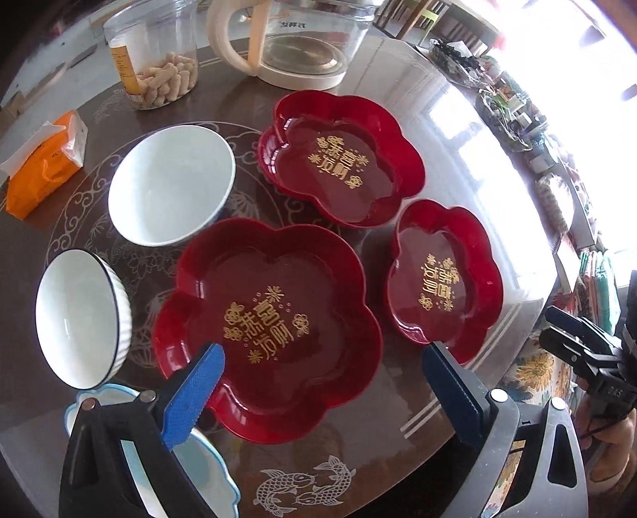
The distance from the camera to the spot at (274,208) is 9.1 inches.
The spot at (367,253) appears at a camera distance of 9.8 inches.
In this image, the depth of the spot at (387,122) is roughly 9.8 inches.
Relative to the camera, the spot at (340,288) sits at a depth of 8.4 inches.
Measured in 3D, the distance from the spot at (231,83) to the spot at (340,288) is 12.2 inches.
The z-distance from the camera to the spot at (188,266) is 6.6 inches.
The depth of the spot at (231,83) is 9.6 inches.
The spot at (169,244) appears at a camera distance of 5.9 inches.
